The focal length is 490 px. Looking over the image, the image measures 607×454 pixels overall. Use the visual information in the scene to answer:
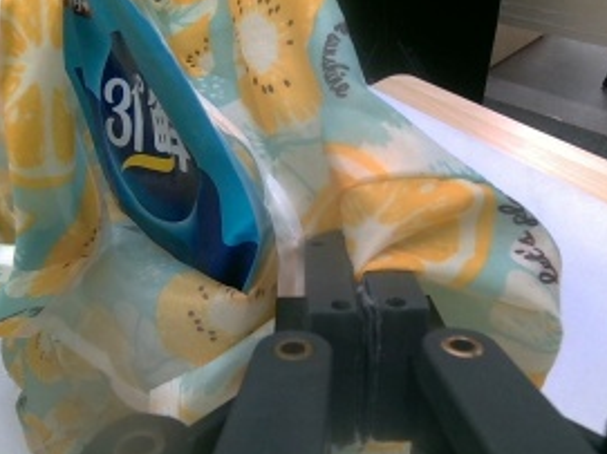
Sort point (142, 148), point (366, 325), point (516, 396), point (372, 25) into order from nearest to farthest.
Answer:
point (516, 396)
point (366, 325)
point (142, 148)
point (372, 25)

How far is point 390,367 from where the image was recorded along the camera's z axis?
81 mm

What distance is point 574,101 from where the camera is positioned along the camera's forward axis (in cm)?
158.4

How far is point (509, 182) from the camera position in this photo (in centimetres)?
40.4

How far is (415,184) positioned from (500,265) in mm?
24

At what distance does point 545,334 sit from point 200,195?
93 millimetres

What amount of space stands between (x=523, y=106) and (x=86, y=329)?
1716 mm

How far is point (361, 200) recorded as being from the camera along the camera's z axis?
0.363 ft

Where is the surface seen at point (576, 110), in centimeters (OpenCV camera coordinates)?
(86.6, -36.9, 154.2)

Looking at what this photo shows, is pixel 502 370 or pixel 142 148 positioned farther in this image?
pixel 142 148

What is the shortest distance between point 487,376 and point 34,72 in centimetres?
13.1

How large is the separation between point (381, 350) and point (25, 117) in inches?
4.44

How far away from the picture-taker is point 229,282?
135mm

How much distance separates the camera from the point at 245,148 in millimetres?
129

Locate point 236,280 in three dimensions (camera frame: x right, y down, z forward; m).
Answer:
(-0.018, 0.015, 0.133)

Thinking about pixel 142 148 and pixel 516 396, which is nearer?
pixel 516 396

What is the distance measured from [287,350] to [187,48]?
0.106 metres

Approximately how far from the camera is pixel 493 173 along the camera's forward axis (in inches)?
16.33

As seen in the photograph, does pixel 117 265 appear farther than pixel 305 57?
Yes

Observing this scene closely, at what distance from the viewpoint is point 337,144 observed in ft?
0.402

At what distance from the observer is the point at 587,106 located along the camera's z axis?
5.087ft

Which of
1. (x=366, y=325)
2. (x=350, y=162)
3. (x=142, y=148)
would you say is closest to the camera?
(x=366, y=325)

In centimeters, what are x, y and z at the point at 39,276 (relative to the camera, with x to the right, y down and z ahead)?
(-8.5, 1.6, 15.6)
